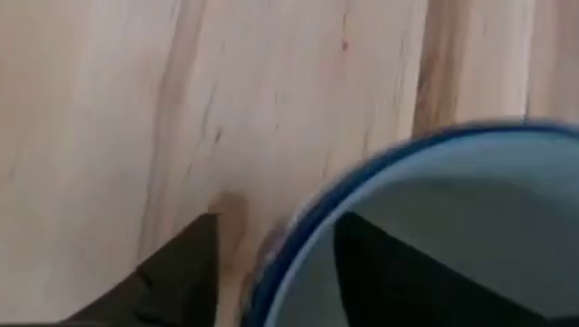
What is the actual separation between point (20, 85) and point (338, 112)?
0.121 meters

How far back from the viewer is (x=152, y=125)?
16.5 centimetres

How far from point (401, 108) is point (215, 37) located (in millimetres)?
77

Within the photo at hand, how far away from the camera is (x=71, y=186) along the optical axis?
6.22 inches

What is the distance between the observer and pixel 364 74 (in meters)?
0.179

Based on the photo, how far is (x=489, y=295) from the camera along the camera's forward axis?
0.232 feet

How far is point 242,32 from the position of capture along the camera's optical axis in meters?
0.174

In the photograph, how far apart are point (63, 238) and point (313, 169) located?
0.095m

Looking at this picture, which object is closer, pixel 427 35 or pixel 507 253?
pixel 507 253

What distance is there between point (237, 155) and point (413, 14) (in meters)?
0.090

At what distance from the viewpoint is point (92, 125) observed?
0.162 m

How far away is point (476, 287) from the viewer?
7.3 centimetres

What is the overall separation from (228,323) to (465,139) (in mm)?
119

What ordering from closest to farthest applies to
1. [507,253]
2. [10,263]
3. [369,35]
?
[507,253]
[10,263]
[369,35]

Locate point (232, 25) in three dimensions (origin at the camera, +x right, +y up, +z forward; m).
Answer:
(-0.023, 0.054, 0.174)

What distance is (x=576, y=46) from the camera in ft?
0.630

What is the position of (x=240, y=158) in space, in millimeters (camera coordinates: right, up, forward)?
(-19, 2, 168)

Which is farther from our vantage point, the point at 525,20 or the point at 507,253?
the point at 525,20

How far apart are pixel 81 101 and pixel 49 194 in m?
0.037

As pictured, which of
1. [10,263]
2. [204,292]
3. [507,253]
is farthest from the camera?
[10,263]

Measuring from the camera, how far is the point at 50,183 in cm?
15.7

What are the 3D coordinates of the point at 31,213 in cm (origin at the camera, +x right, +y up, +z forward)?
(-9.4, -1.8, 15.5)
